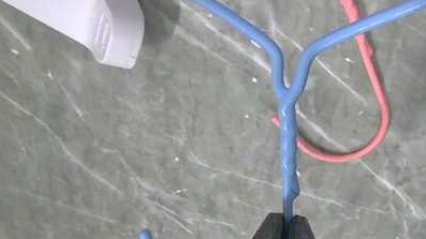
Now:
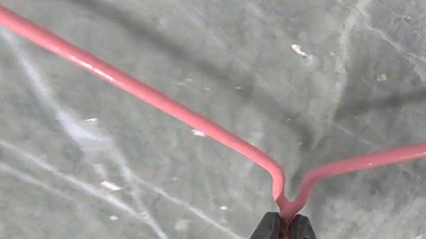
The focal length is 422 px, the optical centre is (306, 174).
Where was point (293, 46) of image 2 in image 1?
out of view
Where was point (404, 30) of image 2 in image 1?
out of view
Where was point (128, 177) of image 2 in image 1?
[273, 31]
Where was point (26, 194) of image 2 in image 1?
[189, 59]
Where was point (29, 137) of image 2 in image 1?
out of view
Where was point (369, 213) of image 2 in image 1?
out of view
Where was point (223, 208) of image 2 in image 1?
[347, 60]
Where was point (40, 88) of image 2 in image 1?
out of view
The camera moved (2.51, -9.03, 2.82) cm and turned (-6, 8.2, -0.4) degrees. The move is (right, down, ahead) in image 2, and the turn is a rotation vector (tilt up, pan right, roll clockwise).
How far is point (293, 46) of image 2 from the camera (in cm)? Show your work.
In image 1: out of view, so can't triangulate
Depth ≈ 12.0 cm
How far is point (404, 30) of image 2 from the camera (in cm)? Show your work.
In image 1: out of view, so can't triangulate
Depth ≈ 11.5 cm
